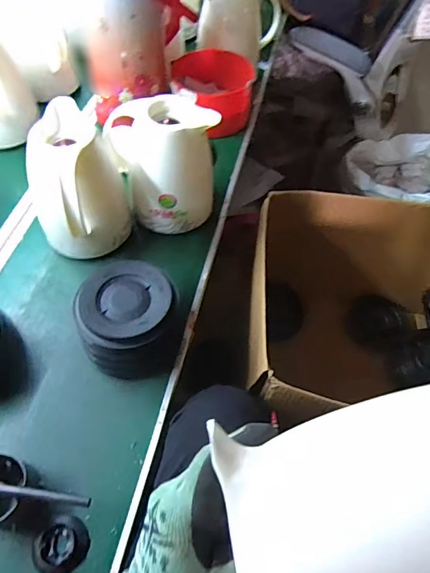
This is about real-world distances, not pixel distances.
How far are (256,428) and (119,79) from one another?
73.3 centimetres

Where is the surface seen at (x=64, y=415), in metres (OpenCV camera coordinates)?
(-0.194, 0.167, 0.544)

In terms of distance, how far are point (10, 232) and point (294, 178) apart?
1310mm

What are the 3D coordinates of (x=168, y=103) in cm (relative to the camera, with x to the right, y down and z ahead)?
(-7.2, -28.7, 66.1)

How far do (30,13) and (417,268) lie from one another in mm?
999

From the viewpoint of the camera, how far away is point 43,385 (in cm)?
55.7

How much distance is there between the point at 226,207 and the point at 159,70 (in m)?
0.312

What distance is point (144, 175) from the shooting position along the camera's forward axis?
649 mm

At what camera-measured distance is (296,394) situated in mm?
612

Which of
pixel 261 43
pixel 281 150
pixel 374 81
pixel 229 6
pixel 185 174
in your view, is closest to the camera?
pixel 185 174

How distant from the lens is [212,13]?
901mm

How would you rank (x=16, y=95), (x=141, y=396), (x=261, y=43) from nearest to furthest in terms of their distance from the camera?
(x=141, y=396) < (x=16, y=95) < (x=261, y=43)

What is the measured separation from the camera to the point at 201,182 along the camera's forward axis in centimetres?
69.1

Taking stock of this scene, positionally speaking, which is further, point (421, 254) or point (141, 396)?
point (421, 254)

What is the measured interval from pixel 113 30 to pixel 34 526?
2.467ft

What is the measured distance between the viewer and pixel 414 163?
1.511m

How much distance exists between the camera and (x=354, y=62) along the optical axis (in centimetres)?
121.2

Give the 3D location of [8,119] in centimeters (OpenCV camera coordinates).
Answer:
(-37.4, -30.2, 76.1)

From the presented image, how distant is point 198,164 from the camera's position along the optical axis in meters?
0.661

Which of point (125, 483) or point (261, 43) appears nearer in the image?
point (125, 483)

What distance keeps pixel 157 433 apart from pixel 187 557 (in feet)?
0.999

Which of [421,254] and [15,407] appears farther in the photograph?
[421,254]

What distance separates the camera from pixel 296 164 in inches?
68.61
